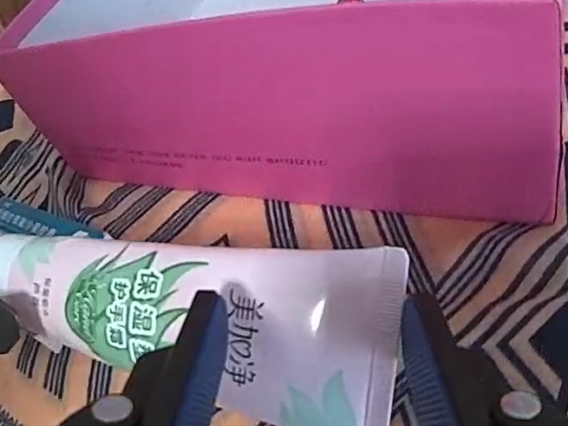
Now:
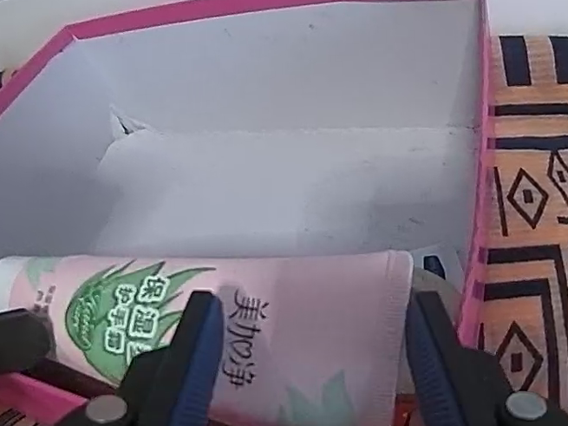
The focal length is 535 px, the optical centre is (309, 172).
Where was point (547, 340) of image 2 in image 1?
out of view
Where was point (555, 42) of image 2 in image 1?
out of view
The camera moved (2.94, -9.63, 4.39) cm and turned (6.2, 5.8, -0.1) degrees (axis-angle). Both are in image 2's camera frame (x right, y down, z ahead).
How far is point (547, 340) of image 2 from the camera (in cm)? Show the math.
In image 1: out of view, so can't triangulate
Depth by eye ~ 21.4 cm
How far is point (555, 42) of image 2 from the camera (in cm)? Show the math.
In image 1: out of view, so can't triangulate
Depth by eye ~ 27.8 cm
